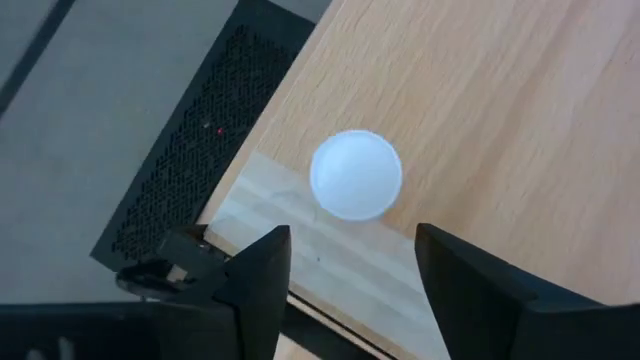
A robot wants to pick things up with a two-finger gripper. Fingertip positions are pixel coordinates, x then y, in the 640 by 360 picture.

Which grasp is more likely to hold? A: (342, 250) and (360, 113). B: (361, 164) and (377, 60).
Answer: A

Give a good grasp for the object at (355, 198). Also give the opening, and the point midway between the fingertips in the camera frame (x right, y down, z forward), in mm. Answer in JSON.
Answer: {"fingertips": [[296, 190], [418, 172]], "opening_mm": 54, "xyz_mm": [15, -1, 143]}

